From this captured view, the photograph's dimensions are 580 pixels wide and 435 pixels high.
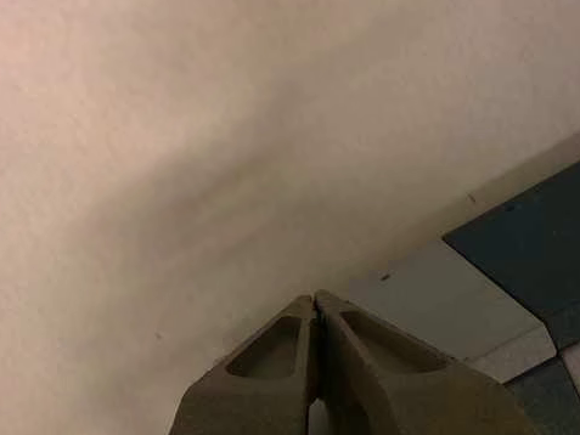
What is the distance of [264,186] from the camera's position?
192mm

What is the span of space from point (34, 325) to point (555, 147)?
0.208m

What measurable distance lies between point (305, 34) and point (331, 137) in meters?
0.037

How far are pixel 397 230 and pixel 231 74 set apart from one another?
83 millimetres

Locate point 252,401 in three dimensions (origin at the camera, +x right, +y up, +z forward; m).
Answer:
(-0.005, -0.022, 0.063)

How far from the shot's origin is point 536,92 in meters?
0.191

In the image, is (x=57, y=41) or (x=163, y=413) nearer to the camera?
(x=57, y=41)

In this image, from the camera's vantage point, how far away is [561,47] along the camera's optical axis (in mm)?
187

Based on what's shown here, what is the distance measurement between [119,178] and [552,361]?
147 mm

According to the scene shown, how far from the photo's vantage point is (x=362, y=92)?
187mm

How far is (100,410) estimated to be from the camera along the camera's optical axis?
8.27 inches

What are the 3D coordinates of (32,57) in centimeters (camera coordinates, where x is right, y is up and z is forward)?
(-8.7, 5.4, 17.6)

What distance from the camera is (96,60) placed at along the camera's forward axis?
178 mm

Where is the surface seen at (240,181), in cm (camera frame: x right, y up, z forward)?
(-1.8, 1.3, 19.2)

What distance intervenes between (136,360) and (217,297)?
42mm

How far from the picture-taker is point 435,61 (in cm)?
18.6

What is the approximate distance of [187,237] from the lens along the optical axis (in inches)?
7.69

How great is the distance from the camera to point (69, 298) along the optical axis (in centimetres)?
19.8

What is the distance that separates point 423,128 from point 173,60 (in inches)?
3.60
